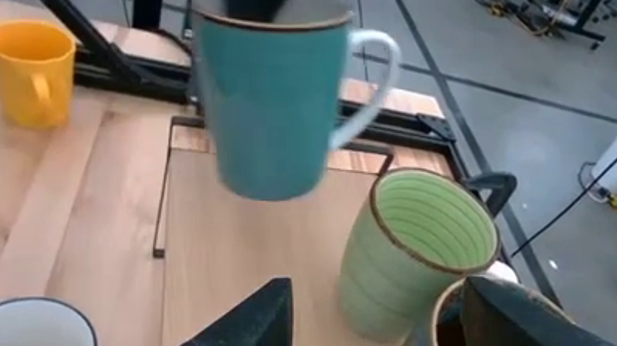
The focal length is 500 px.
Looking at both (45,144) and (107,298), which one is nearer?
(107,298)

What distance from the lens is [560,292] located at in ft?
6.525

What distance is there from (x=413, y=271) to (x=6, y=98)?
521mm

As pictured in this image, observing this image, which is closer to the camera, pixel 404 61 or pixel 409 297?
pixel 409 297

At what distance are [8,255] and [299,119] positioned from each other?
35.2 cm

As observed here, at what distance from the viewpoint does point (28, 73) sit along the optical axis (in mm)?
557

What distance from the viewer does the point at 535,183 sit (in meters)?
2.576

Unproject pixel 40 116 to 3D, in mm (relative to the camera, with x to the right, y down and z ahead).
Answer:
(-306, -64, 602)

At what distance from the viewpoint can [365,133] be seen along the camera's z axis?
80.6 centimetres

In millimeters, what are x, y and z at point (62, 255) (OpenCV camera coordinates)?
(-238, 81, 499)

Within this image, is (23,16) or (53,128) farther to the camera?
(23,16)

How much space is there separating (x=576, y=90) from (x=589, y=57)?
0.895m

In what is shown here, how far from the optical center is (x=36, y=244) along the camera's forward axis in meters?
0.499

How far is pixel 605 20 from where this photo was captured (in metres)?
5.226

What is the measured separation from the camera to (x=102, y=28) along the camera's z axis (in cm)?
81.9

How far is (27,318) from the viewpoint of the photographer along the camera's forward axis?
0.342 m

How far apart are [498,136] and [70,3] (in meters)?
2.587

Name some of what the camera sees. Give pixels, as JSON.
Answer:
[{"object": "white handle", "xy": [388, 71]}]
